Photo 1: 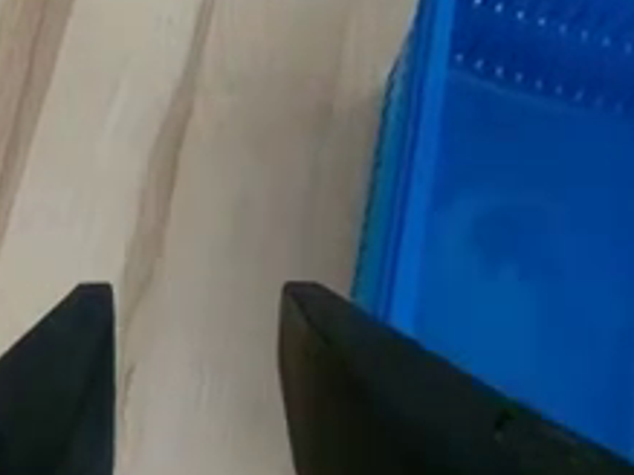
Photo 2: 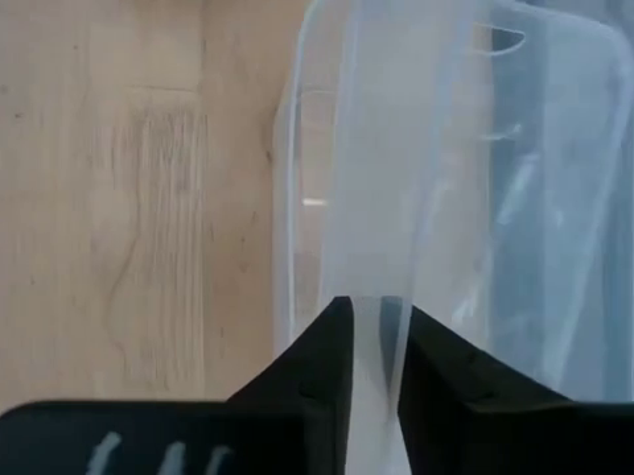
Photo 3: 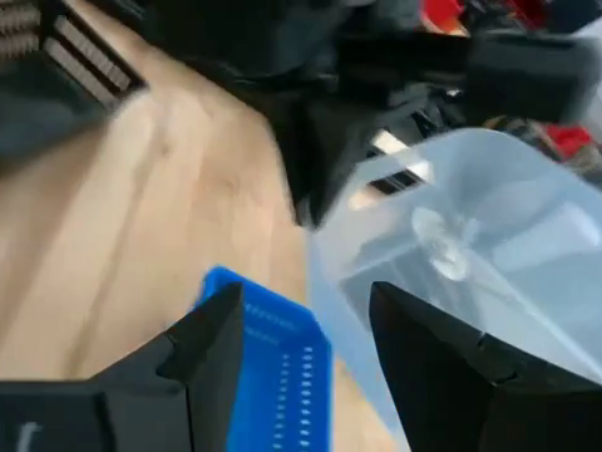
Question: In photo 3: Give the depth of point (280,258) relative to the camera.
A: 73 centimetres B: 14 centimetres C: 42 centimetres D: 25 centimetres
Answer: C

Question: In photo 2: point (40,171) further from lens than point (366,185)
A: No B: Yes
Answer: A

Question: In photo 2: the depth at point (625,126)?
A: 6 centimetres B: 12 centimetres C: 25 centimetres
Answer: C

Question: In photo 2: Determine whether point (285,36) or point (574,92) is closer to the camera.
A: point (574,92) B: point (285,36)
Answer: B

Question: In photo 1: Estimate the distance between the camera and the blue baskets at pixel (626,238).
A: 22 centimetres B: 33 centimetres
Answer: B

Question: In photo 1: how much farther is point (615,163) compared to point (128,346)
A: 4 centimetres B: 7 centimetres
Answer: B

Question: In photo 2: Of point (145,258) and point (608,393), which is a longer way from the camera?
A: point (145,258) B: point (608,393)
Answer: B

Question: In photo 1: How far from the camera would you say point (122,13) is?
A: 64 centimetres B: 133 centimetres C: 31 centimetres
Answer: C

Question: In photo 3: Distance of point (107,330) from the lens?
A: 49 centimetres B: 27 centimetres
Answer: B

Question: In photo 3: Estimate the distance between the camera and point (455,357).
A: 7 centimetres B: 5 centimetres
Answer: A

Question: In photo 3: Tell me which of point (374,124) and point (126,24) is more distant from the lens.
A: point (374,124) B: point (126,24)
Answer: B

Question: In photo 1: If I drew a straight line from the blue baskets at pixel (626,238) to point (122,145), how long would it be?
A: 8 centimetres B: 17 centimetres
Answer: B

